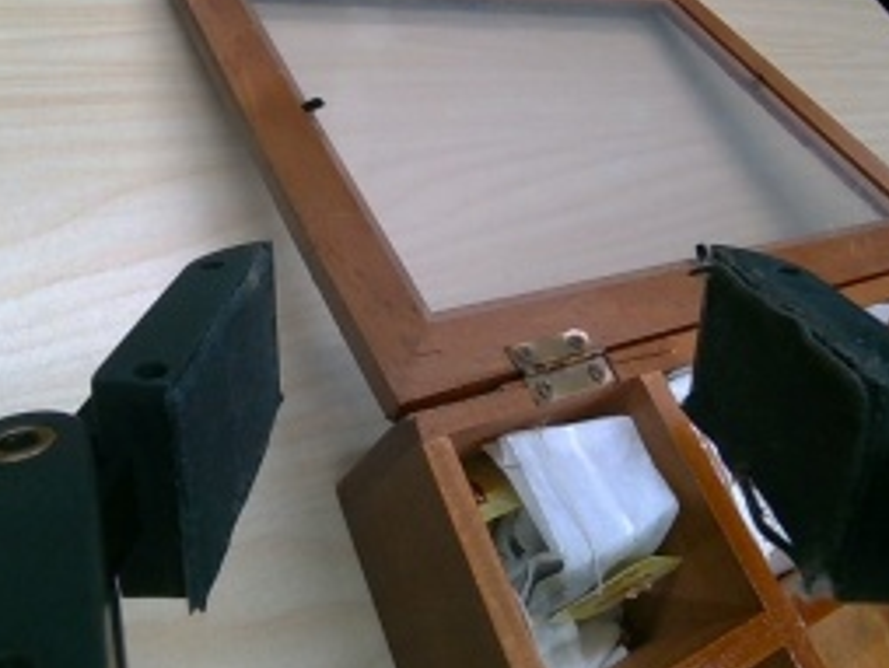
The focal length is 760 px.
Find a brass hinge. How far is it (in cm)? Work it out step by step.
Position in the image: (565, 365)
Opposite edges: (552, 336), (570, 392)
Size in the image = sqrt((570 - 552)^2 + (392 - 336)^2) = 59 px
Actual size: about 1.4 cm
Distance = focal length * actual size / size in the image = 760 * 1.4 / 59 = 18.0 cm
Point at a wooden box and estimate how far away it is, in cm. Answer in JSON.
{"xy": [470, 96], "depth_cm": 29.7}
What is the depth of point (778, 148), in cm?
37.2
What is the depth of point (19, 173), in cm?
20.3
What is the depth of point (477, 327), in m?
0.18
